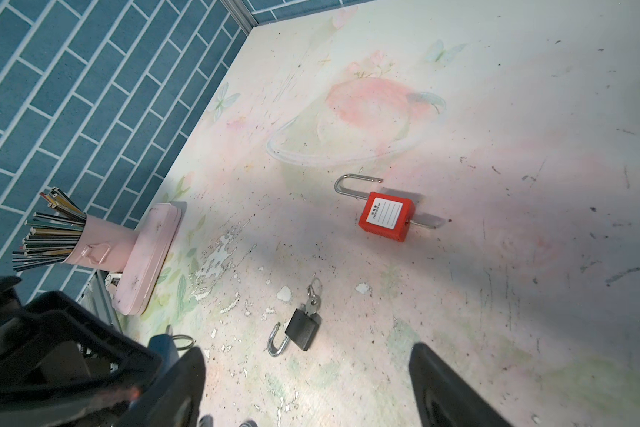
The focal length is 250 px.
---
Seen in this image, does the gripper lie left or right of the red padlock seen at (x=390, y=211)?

Left

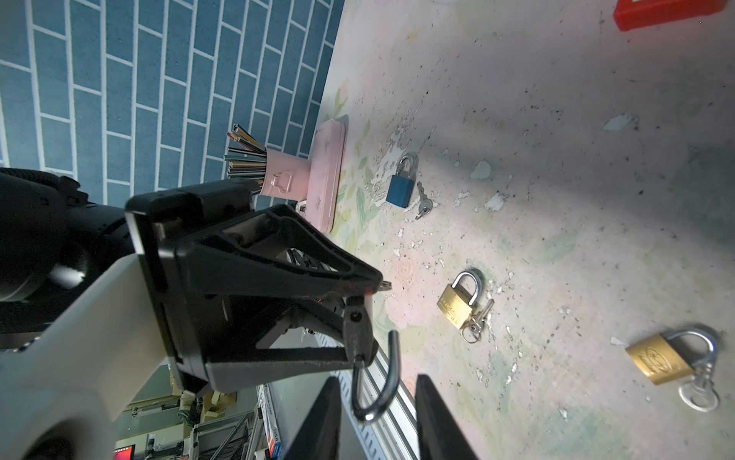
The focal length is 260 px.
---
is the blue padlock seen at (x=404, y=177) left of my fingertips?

No

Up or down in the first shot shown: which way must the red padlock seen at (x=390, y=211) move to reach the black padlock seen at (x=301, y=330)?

Down

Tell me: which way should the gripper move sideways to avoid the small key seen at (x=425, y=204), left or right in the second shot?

Left

